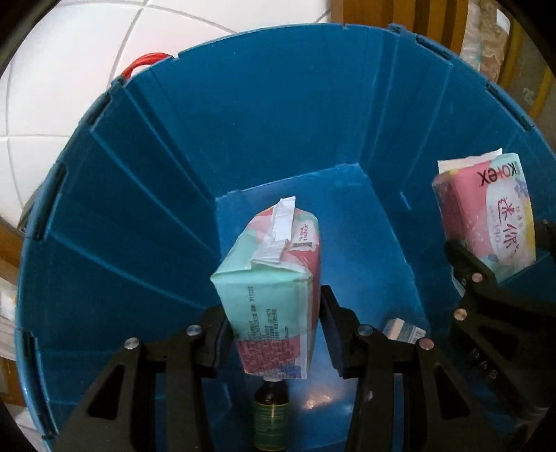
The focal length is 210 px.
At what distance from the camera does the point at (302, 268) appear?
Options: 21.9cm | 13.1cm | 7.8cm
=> 7.8cm
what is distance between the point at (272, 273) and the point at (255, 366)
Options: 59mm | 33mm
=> 59mm
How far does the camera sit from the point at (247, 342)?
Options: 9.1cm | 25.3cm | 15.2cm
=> 9.1cm
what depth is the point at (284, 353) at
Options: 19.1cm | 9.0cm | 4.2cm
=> 9.0cm
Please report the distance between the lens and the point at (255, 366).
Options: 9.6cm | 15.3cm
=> 9.6cm
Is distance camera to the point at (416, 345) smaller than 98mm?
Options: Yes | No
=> Yes
